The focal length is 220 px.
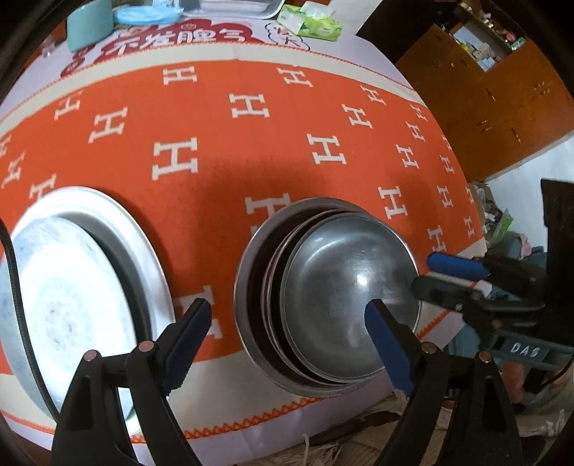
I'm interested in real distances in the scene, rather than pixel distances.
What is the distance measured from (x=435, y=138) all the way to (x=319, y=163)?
382 mm

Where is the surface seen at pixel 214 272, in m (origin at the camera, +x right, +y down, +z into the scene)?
(-0.057, 0.023, 0.171)

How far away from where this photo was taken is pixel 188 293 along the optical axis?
159 millimetres

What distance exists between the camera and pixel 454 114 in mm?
1159

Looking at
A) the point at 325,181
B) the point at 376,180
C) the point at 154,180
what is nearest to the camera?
the point at 154,180

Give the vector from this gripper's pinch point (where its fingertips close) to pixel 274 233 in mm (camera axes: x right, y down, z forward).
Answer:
(-7, -41, 11)

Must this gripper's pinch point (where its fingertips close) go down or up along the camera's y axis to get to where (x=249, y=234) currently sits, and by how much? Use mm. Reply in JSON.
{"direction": "up", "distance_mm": 42}

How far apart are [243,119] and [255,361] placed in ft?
0.764

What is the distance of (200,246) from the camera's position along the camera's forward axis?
17.2 centimetres

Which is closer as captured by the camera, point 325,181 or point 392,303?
point 392,303

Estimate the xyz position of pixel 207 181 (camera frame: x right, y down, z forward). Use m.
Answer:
(-0.071, -0.056, 0.186)

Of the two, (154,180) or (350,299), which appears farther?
(154,180)

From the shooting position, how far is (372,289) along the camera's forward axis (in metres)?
0.143

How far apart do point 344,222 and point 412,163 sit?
0.274 meters

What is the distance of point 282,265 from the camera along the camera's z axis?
12.3 cm

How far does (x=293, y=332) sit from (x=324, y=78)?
0.379 metres

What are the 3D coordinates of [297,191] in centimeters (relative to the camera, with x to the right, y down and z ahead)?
(1.1, -5.2, 21.6)

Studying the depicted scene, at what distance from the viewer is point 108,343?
11.3cm

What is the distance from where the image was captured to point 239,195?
19.4 centimetres

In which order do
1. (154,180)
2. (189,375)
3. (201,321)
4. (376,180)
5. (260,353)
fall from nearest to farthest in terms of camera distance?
(201,321)
(260,353)
(189,375)
(154,180)
(376,180)

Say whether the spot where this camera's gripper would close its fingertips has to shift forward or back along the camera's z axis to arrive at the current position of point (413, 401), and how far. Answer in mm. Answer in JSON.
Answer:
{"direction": "back", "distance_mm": 86}

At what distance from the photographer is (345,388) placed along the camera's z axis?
131 millimetres

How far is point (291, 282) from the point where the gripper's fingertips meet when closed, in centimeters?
1.4

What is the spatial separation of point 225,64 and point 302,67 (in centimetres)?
13.1

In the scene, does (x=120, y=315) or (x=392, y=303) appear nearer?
(x=120, y=315)

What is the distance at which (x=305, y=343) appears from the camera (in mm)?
118

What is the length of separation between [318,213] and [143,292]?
0.139 meters
